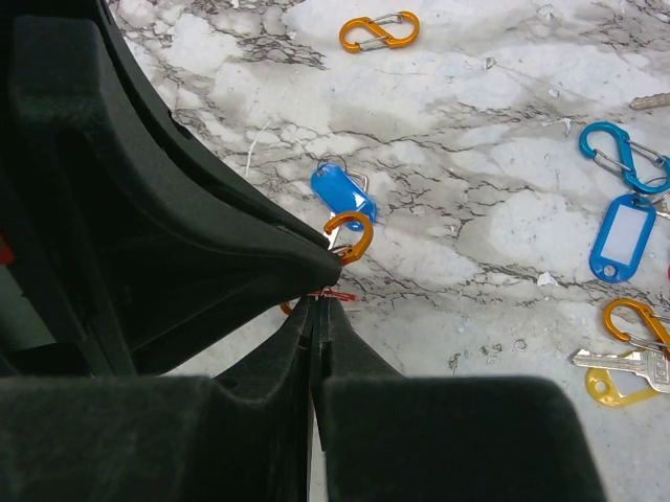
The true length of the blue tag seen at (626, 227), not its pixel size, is 1.9in.
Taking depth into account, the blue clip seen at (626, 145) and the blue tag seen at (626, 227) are 1.7in apart.
